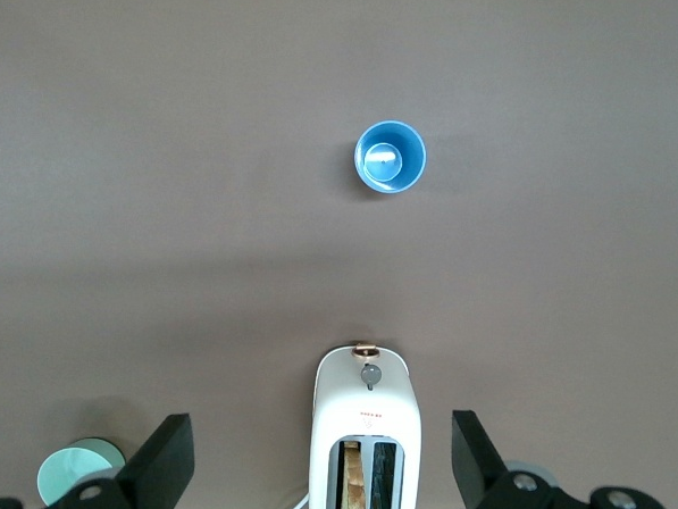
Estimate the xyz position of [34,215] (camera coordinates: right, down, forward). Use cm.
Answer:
(-43.9, -5.6, 64.2)

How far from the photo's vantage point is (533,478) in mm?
101

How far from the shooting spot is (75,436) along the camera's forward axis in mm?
694

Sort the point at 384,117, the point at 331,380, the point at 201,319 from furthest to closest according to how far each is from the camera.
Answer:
the point at 201,319
the point at 384,117
the point at 331,380

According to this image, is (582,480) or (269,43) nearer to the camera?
(269,43)

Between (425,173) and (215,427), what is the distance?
502 millimetres

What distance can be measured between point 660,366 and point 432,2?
631 mm

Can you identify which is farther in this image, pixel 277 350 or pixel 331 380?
pixel 277 350

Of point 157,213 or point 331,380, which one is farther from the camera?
point 157,213

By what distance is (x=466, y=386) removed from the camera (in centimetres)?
66.5

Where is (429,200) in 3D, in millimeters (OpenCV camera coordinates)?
(130, -77, 625)

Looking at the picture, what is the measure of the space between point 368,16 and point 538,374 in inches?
22.59

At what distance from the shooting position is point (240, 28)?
596 millimetres

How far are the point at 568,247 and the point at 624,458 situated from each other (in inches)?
14.16

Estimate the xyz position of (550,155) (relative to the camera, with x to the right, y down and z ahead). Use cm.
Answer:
(29.8, -14.0, 61.0)

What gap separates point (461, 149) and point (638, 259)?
1.018ft

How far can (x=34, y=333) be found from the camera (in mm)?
670

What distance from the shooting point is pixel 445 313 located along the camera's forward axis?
648mm

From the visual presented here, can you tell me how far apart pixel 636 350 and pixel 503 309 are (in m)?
0.218

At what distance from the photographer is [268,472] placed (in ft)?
2.280

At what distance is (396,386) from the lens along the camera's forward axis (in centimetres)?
54.6

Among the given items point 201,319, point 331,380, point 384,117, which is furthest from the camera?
point 201,319

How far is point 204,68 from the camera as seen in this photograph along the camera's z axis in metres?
0.605
